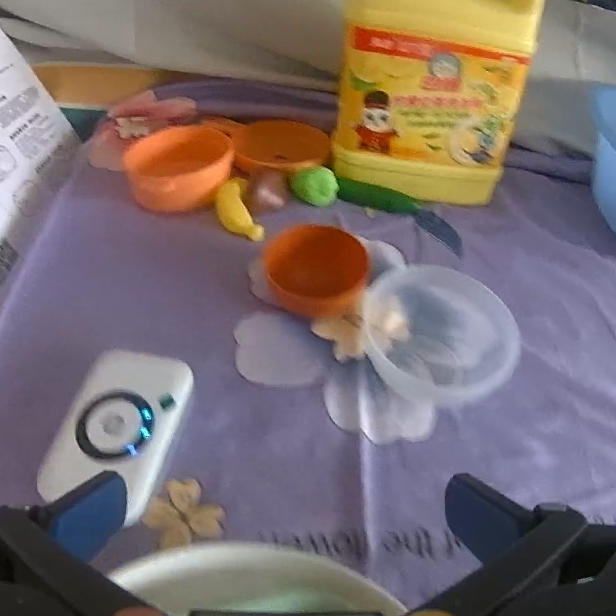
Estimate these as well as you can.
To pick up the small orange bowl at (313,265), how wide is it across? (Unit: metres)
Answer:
0.064
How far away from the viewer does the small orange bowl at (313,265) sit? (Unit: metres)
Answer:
0.319
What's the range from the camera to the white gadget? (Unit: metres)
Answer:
0.253
